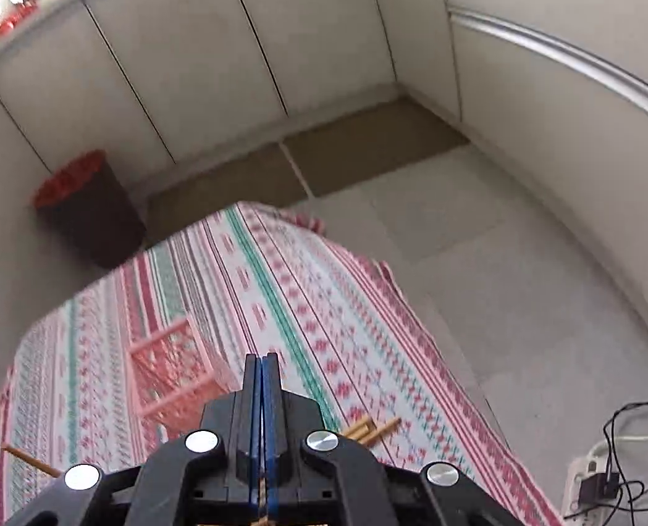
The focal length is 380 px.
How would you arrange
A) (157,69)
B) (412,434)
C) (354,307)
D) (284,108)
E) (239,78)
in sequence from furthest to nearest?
(284,108) > (239,78) > (157,69) > (354,307) > (412,434)

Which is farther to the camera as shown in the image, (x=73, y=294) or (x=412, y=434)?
(x=73, y=294)

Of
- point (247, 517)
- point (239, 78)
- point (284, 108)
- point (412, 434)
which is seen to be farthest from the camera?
point (284, 108)

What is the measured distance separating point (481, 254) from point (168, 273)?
59.8 cm

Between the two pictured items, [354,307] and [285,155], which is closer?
[354,307]

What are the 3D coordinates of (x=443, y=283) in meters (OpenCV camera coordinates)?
(0.235, 0.038, 0.722)

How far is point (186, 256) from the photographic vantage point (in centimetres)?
52.7

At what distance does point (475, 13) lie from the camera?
0.621 meters

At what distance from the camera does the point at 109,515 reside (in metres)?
0.056

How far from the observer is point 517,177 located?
2.757ft

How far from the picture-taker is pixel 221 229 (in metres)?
0.553

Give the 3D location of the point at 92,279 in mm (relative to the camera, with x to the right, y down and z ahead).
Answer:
(-703, 47, 1013)

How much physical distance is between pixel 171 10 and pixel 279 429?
112.2 centimetres

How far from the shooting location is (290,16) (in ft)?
3.114

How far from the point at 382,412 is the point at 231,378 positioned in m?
0.155

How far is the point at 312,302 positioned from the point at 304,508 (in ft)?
1.211

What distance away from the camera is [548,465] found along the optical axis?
1.464ft

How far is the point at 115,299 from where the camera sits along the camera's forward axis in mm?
508

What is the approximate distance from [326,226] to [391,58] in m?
0.673

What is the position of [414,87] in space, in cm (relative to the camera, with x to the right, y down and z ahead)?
(30.3, -54.7, 109.4)

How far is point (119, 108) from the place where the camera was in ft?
3.153

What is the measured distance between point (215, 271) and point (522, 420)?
0.524m
